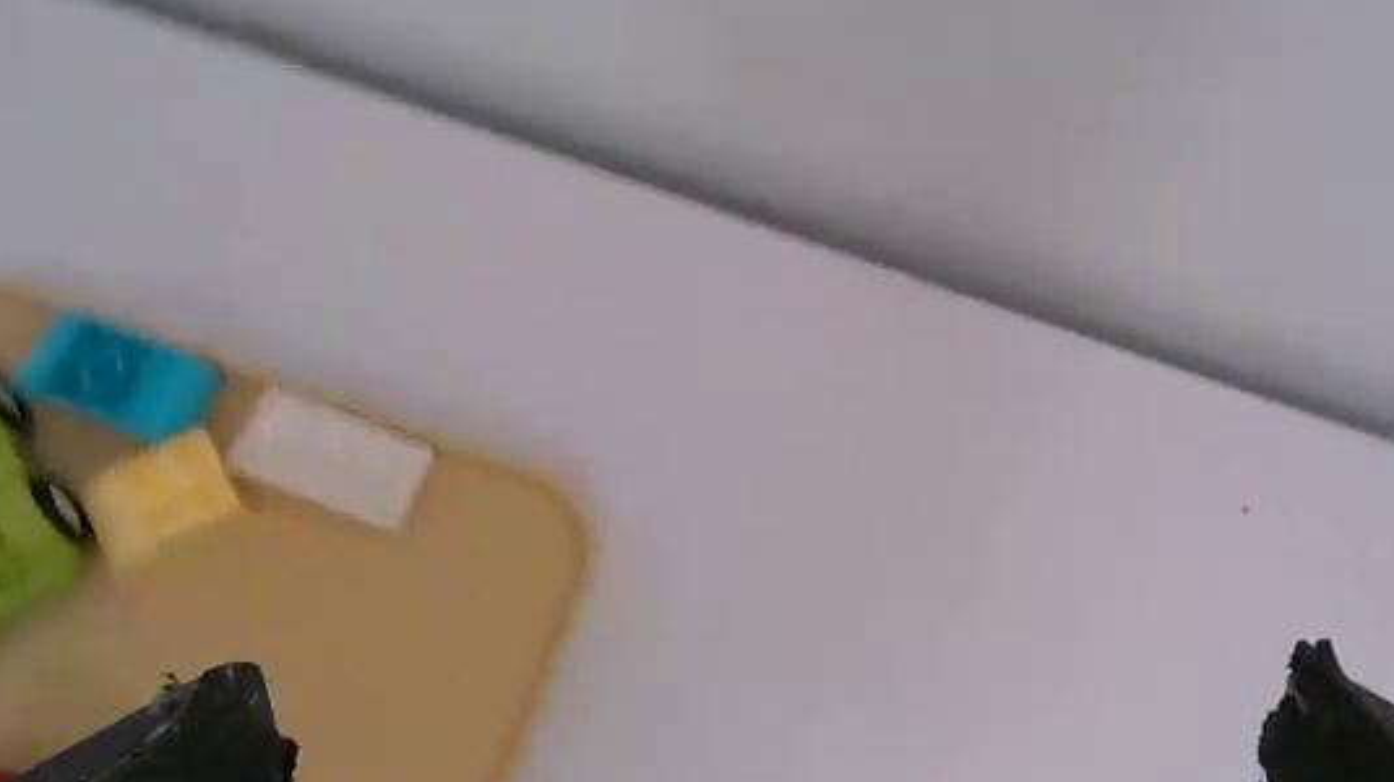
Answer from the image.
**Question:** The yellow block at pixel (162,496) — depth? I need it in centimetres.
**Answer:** Roughly 34.0cm from the viewpoint.

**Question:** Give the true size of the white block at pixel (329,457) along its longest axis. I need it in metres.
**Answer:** 0.066m.

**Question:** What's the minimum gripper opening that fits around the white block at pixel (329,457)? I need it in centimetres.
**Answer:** 3.4cm, roughly.

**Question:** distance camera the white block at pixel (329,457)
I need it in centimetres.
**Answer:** Somewhere near 36.1cm.

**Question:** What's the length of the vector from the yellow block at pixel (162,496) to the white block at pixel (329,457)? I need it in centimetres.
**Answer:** Approximately 5.4cm.

